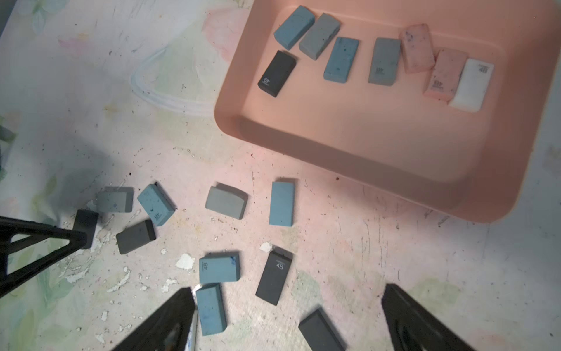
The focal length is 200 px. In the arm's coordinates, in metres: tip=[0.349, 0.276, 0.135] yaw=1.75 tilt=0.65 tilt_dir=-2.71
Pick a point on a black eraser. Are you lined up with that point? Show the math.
Black eraser: at (281, 66)
Going straight down, the gripper lands at: (304, 250)
Offset right in the picture ≈ -0.024 m
Offset up in the picture ≈ 0.195 m
Picture right, in the arm's axes = (cos(yaw), sin(yaw)) = (cos(1.75), sin(1.75)) = (-0.178, 0.984)
Picture up, in the arm's axes = (-sin(yaw), cos(yaw)) = (-0.984, -0.178)
Move = offset right × picture right + offset up × picture up = -0.024 × (-0.178, 0.984) + 0.195 × (-0.984, -0.178) = (-0.188, -0.058) m
New position = tip + move = (0.349, 0.276) + (-0.188, -0.058) = (0.161, 0.218) m
Distance to move = √((-0.188)² + (-0.058)²) = 0.197 m
Lined up (within 0.02 m)? 0.197 ≥ 0.02, so no
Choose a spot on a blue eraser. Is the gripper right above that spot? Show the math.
Blue eraser: at (293, 28)
Going straight down, the gripper lands at: (304, 250)
Offset right in the picture ≈ -0.009 m
Offset up in the picture ≈ 0.240 m
Picture right, in the arm's axes = (cos(yaw), sin(yaw)) = (cos(1.75), sin(1.75)) = (-0.178, 0.984)
Picture up, in the arm's axes = (-sin(yaw), cos(yaw)) = (-0.984, -0.178)
Move = offset right × picture right + offset up × picture up = -0.009 × (-0.178, 0.984) + 0.240 × (-0.984, -0.178) = (-0.235, -0.052) m
New position = tip + move = (0.349, 0.276) + (-0.235, -0.052) = (0.114, 0.224) m
Distance to move = √((-0.235)² + (-0.052)²) = 0.241 m
Lined up (within 0.02 m)? 0.241 ≥ 0.02, so no
